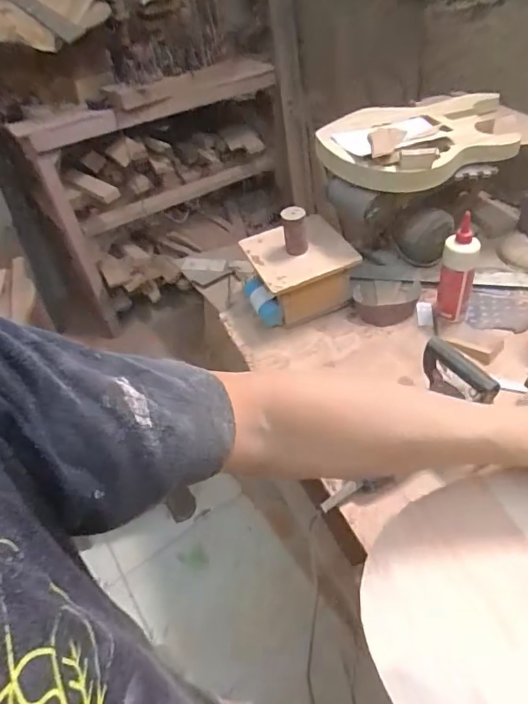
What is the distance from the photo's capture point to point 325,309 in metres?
1.041

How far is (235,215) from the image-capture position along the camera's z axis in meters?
2.020

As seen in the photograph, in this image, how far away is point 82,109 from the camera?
143.1 centimetres

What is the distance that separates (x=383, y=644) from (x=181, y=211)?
1733 millimetres

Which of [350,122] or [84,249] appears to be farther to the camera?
[84,249]

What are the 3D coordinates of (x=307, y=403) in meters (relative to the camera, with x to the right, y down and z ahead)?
(0.031, 0.035, 0.347)

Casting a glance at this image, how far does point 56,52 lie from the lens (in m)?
1.282

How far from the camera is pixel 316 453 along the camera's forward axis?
14.00 inches

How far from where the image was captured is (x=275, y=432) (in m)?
0.354

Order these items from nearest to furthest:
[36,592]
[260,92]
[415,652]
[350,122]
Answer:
[36,592] < [415,652] < [350,122] < [260,92]

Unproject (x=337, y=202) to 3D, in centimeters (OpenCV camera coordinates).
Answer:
(15.5, -31.7, 99.3)

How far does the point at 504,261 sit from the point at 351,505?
713mm

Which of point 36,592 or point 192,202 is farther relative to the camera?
point 192,202

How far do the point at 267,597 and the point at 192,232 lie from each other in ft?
4.222

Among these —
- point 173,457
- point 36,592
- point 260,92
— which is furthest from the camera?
point 260,92

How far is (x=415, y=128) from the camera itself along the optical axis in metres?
0.970

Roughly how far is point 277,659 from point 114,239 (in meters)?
1.386

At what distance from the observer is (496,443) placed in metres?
0.362

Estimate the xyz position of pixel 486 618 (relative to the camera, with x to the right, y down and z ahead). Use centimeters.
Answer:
(15.7, 18.6, 35.4)

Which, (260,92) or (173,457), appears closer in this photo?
(173,457)

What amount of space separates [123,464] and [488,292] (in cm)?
97.6

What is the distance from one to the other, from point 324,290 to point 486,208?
0.627m

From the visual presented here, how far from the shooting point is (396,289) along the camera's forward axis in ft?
3.522
